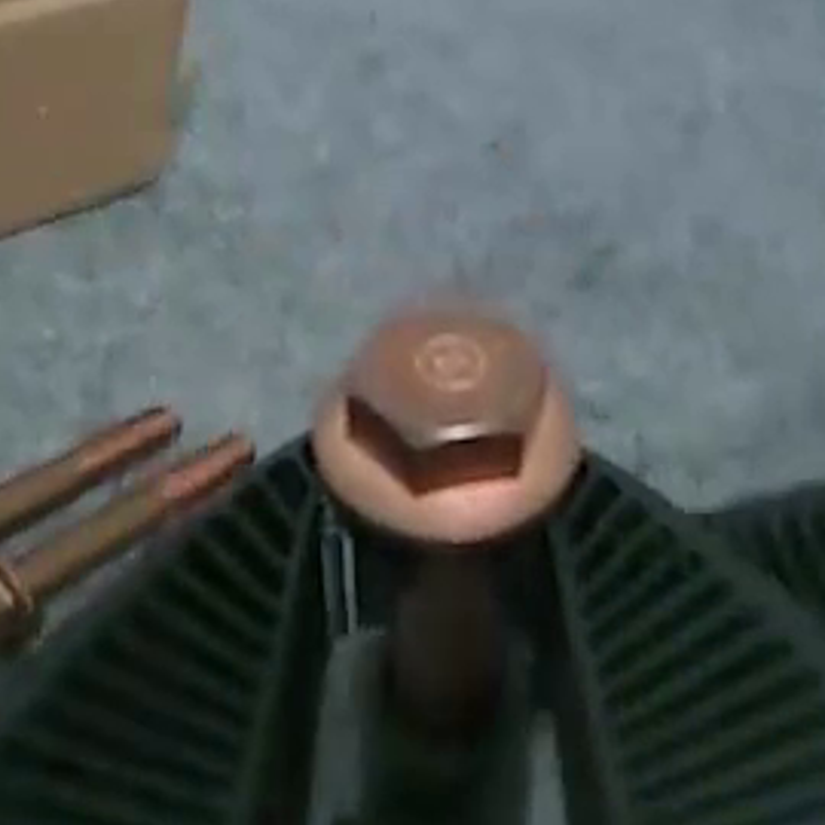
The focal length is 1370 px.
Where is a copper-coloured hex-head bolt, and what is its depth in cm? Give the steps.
Pixel: (447, 441)
Opposite edges: (355, 361), (554, 503)
Apparent size = sqrt((554 - 355)^2 + (503 - 361)^2) = 244 px
Physical size ≈ 2.0 cm
Distance from the camera = focal length * physical size / apparent size = 1370 * 2.0 / 244 = 11.2 cm
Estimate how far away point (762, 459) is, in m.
0.368
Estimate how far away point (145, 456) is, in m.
0.314
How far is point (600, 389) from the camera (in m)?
0.372
